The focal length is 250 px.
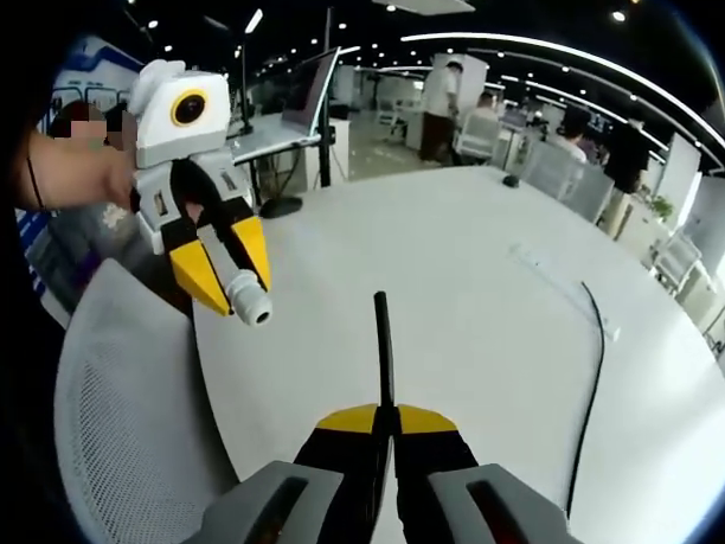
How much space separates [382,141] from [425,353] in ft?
15.64

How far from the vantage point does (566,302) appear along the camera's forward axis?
351 millimetres

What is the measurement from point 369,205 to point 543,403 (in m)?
0.52

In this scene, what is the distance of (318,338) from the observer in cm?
30.4

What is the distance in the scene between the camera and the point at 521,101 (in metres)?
2.51

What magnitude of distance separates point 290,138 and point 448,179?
0.51 metres

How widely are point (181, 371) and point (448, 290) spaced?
16.02 inches

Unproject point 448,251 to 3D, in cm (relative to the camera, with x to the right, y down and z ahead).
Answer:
(16.0, -3.9, 44.9)

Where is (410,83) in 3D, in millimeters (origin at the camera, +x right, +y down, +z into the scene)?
(930, -3994, 4132)

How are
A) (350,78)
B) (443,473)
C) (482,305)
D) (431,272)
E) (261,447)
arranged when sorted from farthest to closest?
1. (350,78)
2. (431,272)
3. (482,305)
4. (261,447)
5. (443,473)

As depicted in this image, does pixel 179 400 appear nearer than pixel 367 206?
Yes

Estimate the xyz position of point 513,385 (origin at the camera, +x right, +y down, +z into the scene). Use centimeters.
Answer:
(18.6, 14.0, 24.7)

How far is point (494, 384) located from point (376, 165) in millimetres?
3266

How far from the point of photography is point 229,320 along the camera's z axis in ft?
1.04

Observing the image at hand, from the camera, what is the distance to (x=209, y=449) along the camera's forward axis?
191 mm

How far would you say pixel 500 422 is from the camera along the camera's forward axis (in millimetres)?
214

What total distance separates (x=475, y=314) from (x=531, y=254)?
0.26 m

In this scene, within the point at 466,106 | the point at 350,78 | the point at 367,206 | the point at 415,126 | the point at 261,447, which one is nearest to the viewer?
the point at 261,447

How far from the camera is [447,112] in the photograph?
2.69m

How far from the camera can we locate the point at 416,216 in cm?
54.6

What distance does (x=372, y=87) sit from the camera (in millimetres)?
4437
